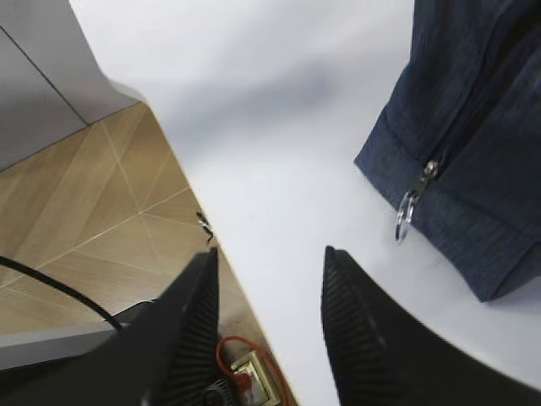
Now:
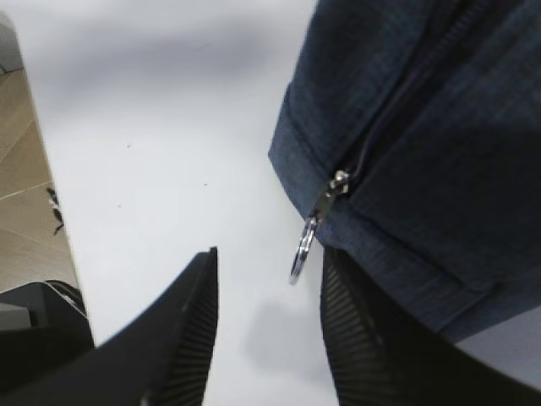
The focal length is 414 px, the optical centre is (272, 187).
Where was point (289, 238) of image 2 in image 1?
[378, 225]
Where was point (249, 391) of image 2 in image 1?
hidden
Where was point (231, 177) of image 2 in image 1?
[325, 185]
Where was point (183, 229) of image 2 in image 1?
[298, 229]
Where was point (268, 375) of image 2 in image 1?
hidden
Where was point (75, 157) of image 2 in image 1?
[211, 187]
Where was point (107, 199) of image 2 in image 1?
[240, 214]
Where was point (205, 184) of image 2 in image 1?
[307, 194]
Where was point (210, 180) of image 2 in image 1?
[310, 190]
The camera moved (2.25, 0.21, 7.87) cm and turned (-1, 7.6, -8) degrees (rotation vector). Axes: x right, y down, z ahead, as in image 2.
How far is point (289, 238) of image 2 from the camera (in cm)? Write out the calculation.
Same point in image 1: (378, 225)
Lens distortion: small
Without the rotation = (378, 225) rotated by (1, -7.6, 8) degrees = (316, 227)
Parallax in x = 316 - 289 = 27 px
Pixels from centre = 316 - 272 = 44 px
Depth = (focal length * move right - pixels from centre * move ahead) / parallax = (414 * 2.25 - 44 * 7.87) / 27 = (931.5 - 346.28) / 27 = 585.22 / 27 = 21.7 cm
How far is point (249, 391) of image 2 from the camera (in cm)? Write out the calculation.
Same point in image 1: hidden, so can't triangulate
Estimated depth ~ 19.1 cm
